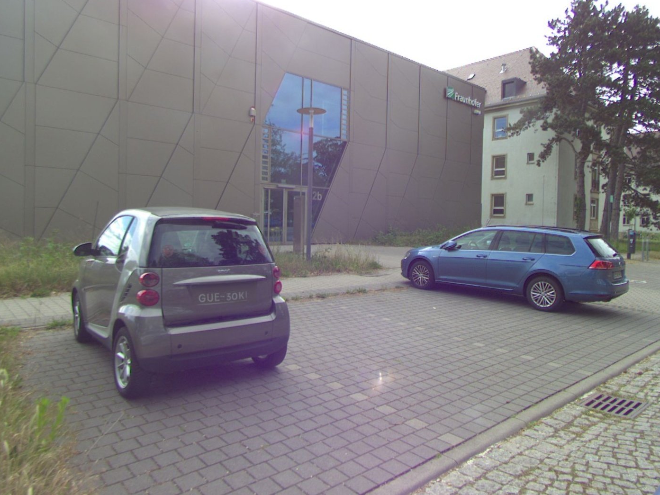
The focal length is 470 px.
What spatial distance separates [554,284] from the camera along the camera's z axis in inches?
336

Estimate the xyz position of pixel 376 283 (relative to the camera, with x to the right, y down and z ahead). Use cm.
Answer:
(105, 77, 1064)

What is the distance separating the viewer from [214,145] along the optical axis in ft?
59.6

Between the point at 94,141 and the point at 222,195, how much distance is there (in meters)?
5.00

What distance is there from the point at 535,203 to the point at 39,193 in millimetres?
37609

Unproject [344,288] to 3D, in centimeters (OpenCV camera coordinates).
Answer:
(30, 81, 975)

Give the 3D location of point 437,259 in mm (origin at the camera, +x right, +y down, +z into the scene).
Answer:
(2293, 252, 10141)

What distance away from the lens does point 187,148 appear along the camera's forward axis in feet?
57.0

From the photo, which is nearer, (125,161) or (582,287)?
(582,287)

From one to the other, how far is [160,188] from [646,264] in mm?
19091

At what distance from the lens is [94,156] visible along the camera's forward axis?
600 inches

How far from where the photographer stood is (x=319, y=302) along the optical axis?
8.25 m

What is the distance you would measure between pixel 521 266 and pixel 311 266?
5.20 m

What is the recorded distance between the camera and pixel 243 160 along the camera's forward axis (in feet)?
62.2

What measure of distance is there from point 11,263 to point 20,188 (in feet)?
22.3

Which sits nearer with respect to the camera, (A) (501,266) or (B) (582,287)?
(B) (582,287)

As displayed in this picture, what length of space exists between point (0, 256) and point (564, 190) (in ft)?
133

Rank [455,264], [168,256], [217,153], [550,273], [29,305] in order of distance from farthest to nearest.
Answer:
[217,153], [455,264], [550,273], [29,305], [168,256]

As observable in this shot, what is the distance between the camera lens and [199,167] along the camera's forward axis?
1774cm

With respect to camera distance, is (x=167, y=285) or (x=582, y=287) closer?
(x=167, y=285)

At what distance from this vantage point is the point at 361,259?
45.1 feet

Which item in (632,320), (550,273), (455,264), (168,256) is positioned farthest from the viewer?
(455,264)

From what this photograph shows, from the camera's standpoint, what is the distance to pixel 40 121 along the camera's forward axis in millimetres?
14164
